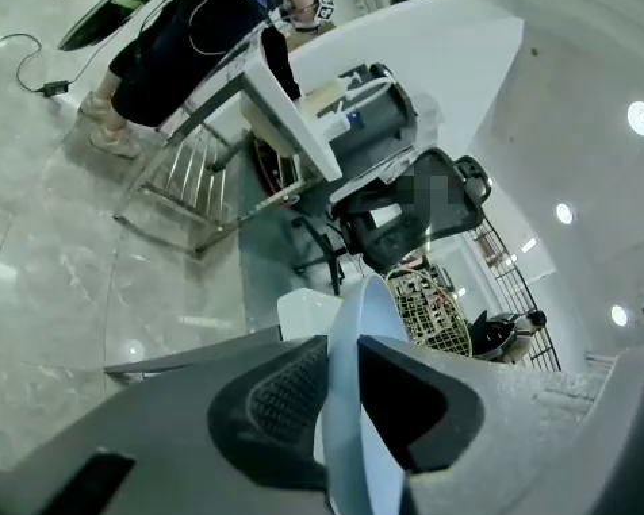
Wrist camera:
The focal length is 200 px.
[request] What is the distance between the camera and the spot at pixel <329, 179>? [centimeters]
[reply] 72.9
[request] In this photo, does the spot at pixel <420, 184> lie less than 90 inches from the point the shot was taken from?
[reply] yep
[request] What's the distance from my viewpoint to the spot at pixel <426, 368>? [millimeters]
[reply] 69
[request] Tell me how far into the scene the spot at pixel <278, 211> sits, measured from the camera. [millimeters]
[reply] 1286
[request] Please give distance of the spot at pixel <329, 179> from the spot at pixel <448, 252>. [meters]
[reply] 5.896
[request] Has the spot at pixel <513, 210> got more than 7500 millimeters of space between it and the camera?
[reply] nope
